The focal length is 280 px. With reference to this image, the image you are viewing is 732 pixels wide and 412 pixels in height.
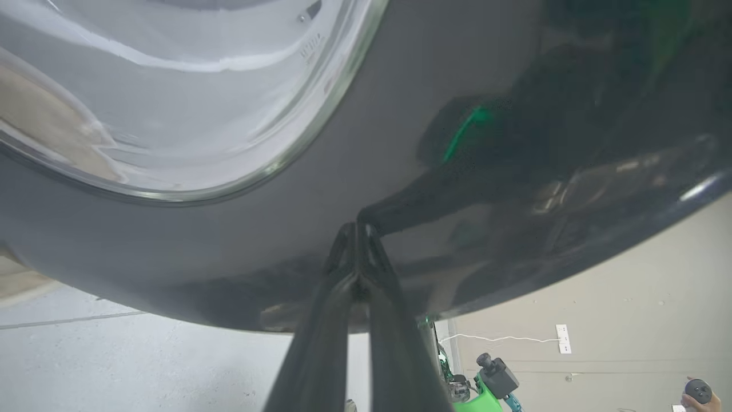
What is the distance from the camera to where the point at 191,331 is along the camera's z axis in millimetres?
629
